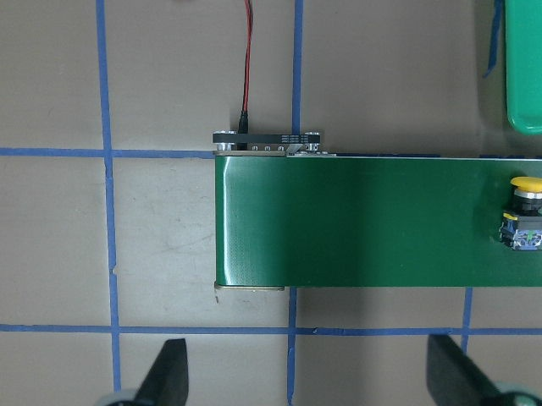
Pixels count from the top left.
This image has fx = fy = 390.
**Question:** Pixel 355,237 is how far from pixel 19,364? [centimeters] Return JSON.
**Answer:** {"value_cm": 48.7}

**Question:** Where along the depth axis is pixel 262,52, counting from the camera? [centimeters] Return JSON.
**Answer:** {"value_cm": 48.4}

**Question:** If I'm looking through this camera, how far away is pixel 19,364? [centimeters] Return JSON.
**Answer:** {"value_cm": 53.7}

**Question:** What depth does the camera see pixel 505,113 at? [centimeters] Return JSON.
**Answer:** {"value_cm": 50.0}

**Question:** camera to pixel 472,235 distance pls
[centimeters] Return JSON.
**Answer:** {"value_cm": 45.0}

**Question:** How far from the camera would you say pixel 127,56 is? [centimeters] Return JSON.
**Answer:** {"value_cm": 48.1}

